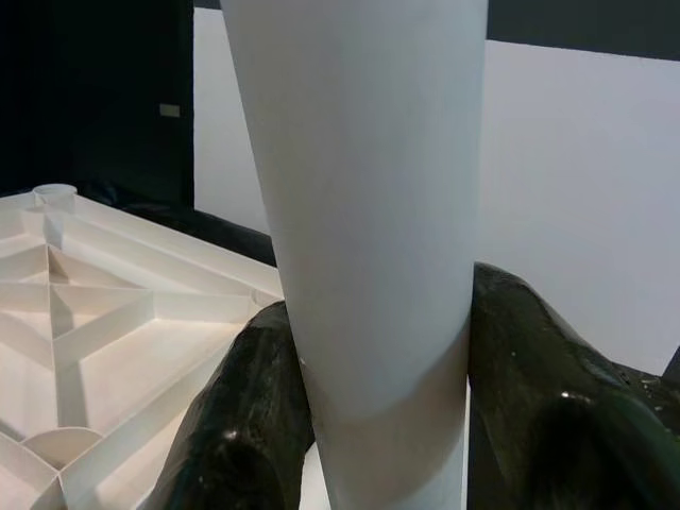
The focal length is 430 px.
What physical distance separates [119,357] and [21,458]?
0.482 feet

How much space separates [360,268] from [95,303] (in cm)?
46.1

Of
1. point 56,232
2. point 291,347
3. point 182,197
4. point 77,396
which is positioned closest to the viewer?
point 291,347

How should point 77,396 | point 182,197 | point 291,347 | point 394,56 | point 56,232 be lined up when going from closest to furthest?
point 394,56 → point 291,347 → point 77,396 → point 56,232 → point 182,197

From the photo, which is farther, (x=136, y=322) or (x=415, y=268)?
(x=136, y=322)

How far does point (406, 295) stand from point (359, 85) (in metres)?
0.030

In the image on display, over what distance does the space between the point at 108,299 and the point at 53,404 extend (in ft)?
0.456

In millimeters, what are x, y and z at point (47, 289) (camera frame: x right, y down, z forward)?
(-288, 39, 418)

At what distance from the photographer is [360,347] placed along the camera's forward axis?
6.7cm

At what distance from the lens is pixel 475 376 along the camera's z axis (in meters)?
0.075

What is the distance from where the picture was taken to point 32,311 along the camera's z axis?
0.404 metres

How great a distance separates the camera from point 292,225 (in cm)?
6.4

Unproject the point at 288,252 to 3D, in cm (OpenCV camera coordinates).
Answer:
(-0.8, 0.0, 6.7)

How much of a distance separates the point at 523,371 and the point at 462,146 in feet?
0.109

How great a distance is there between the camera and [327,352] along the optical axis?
70mm

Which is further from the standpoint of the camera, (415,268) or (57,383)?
(57,383)

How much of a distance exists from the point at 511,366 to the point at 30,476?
0.303 metres

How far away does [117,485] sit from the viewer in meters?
0.276

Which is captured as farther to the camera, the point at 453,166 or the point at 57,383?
the point at 57,383

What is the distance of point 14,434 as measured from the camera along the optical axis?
11.60 inches

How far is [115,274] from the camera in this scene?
504mm

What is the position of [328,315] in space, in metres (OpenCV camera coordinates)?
(-0.002, 0.010, 0.067)

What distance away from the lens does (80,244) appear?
0.554 metres
